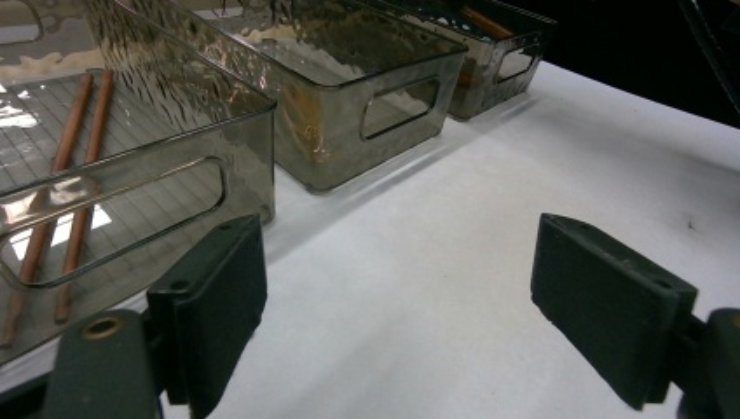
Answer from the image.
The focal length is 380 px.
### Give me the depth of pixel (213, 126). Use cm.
16.0 centimeters

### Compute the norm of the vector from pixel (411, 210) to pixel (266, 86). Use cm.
12.2 centimeters

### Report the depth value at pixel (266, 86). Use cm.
23.5 centimeters

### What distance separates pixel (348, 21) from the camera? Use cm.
36.6 centimeters

